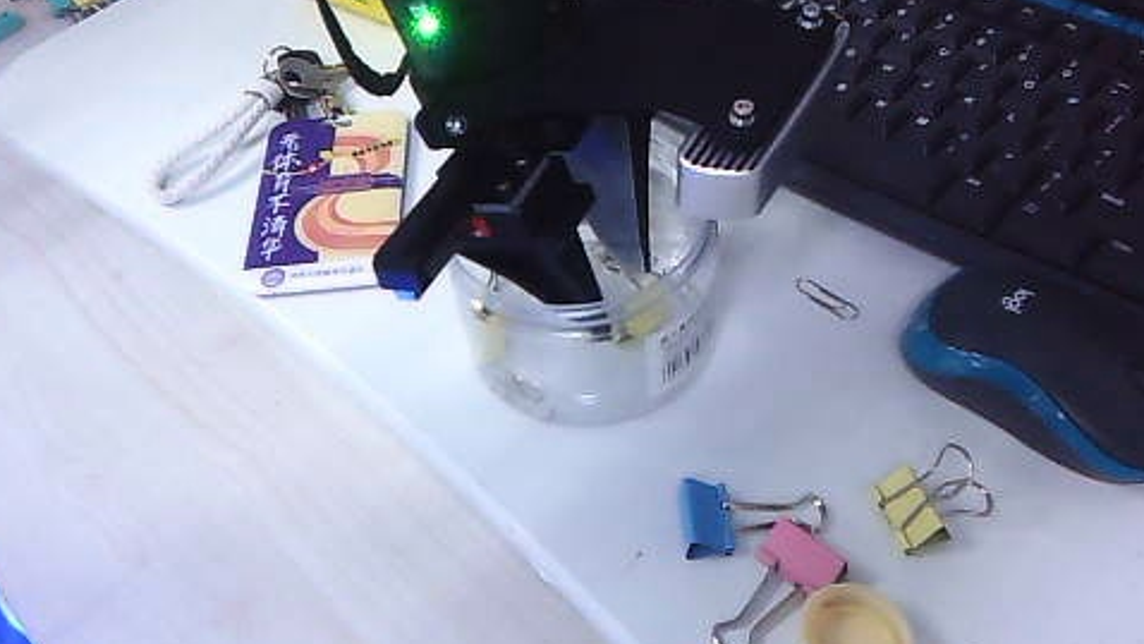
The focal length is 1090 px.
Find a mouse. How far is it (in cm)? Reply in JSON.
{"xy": [1092, 386], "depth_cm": 35.3}
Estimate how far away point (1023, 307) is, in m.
0.367
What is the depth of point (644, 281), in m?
0.384
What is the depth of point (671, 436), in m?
0.399
